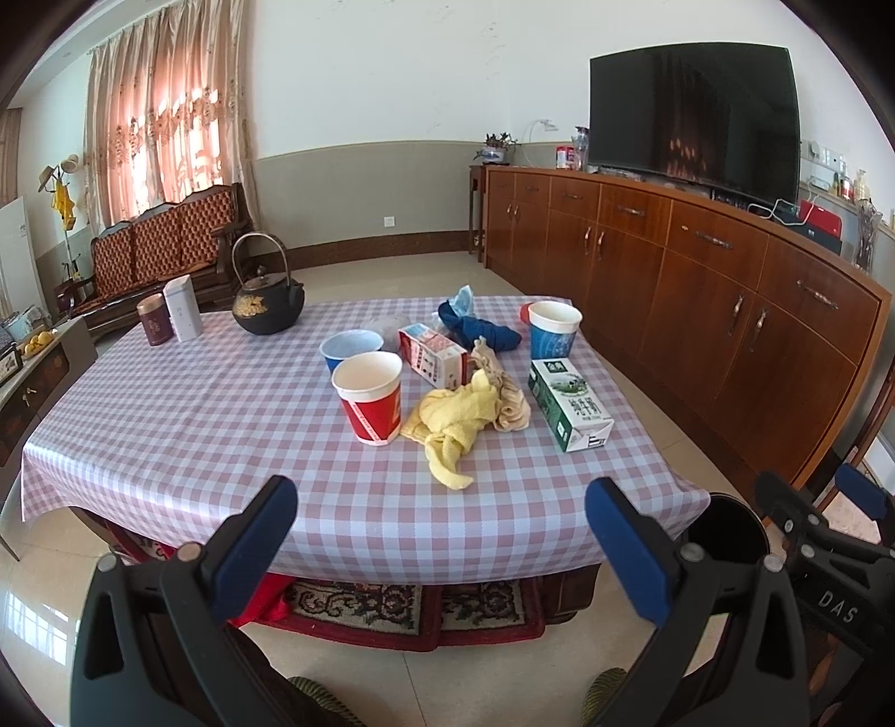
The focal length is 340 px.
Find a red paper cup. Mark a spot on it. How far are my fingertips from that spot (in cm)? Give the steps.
Where the fingertips would meet: pixel (436, 470), depth ~ 13.1 cm
Red paper cup: pixel (364, 379), depth ~ 33.3 cm
Forward = object depth - fingertip depth = 33.3 - 13.1 = 20.2 cm
Right of the fingertips ~ -7.1 cm
Down from the fingertips ~ -3.6 cm
Distance = sqrt(forward**2 + right**2 + down**2) = sqrt(20.2**2 + (-7.1)**2 + (-3.6)**2) = 21.7 cm
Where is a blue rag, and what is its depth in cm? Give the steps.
Pixel: (467, 329)
Edges: (440, 318), (512, 348)
Span in the image = sqrt((512 - 440)**2 + (348 - 318)**2) = 78 px
True span ~ 11.8 cm
Depth = focal length * true span / span in the image = 340 * 11.8 / 78 = 51.4 cm
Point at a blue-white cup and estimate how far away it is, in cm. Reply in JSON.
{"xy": [554, 321], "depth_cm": 41.2}
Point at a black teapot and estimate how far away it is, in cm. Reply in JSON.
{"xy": [268, 303], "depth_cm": 54.8}
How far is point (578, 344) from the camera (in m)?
0.529
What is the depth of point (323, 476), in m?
0.322
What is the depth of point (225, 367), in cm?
50.1
